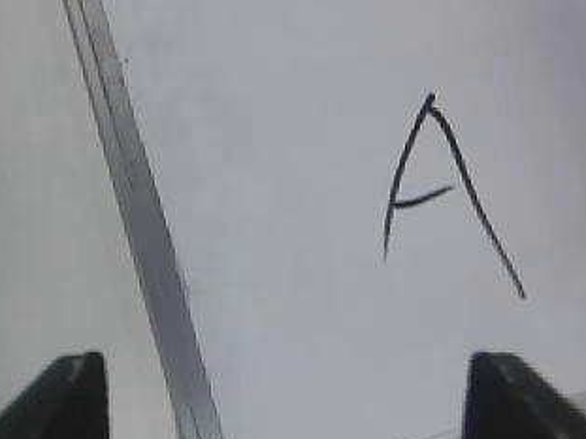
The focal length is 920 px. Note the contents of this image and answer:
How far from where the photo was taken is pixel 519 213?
464mm

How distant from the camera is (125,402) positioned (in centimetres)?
42.8

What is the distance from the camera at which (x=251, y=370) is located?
433 millimetres

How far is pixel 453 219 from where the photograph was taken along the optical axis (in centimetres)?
46.0

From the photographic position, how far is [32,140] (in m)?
0.452

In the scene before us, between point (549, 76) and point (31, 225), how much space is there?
273 mm

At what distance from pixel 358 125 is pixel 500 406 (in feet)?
1.210

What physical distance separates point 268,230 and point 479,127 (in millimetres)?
121

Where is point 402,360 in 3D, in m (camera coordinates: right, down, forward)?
(0.051, 0.066, 0.442)

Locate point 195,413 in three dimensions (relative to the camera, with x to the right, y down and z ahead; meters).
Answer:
(-0.045, 0.088, 0.425)

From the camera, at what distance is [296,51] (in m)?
0.472

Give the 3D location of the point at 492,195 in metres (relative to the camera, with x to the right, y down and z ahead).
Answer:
(0.099, -0.012, 0.465)

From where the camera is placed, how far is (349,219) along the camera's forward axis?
454 mm

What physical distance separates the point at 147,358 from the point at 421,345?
12.9cm

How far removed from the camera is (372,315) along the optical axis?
1.460 feet

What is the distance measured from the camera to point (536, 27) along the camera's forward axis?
0.489 metres

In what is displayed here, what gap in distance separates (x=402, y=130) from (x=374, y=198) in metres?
0.039

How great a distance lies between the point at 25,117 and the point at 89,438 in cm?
37.1
